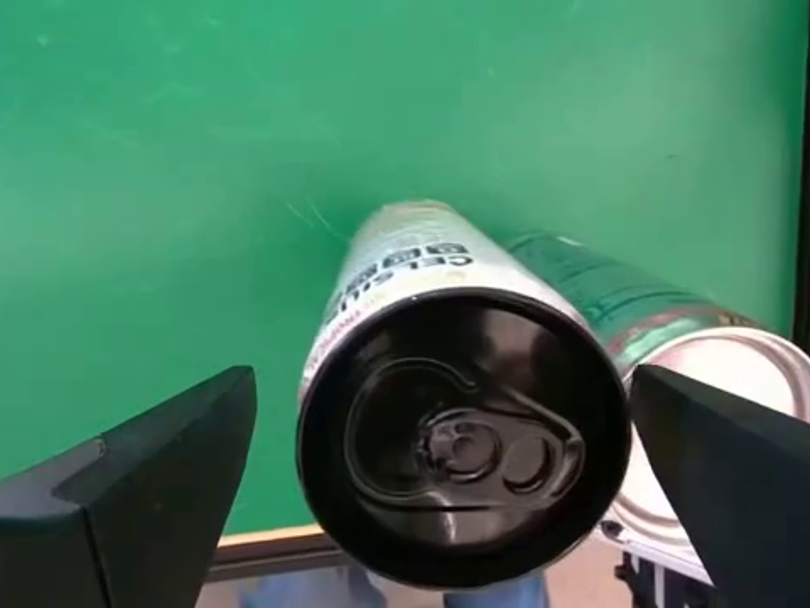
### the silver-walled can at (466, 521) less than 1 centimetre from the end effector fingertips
no

